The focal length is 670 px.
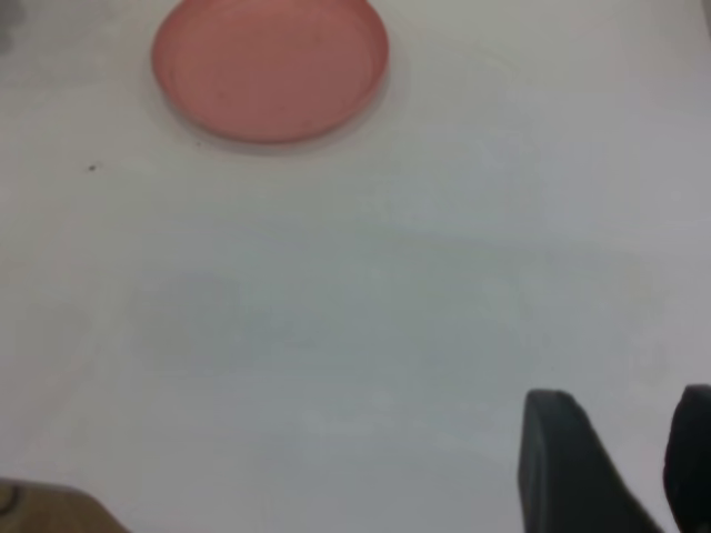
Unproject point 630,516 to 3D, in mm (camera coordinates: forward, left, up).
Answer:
(86, -35, -31)

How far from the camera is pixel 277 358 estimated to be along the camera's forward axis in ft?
1.508

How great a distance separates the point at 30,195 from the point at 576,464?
52.1cm

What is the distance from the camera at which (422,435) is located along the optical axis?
43.2 cm

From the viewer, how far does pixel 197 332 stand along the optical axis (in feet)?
1.540

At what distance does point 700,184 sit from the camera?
532 millimetres

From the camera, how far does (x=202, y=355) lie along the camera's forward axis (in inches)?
18.14

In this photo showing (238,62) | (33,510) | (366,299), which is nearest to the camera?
(33,510)

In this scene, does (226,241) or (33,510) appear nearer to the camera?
(33,510)

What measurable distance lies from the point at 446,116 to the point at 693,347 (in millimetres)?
260

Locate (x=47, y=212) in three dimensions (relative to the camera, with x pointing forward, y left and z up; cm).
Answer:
(52.0, 23.1, 4.6)

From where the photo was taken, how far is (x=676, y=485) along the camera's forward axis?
125 millimetres

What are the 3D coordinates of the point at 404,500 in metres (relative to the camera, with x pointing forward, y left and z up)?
(0.413, -0.034, -0.139)

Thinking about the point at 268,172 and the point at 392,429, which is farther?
the point at 268,172

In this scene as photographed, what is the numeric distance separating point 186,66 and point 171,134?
0.245ft

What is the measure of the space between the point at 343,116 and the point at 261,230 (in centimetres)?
12.5

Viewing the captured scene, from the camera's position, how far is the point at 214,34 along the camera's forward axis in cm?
61.2

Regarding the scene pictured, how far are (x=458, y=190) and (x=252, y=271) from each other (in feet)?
0.566

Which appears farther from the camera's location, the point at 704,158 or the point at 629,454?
the point at 704,158

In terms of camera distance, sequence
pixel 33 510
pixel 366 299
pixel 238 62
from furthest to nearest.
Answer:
pixel 238 62 > pixel 366 299 > pixel 33 510

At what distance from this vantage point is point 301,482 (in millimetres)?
418

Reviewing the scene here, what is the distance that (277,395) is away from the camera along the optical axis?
446 mm

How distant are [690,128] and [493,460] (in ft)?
1.091
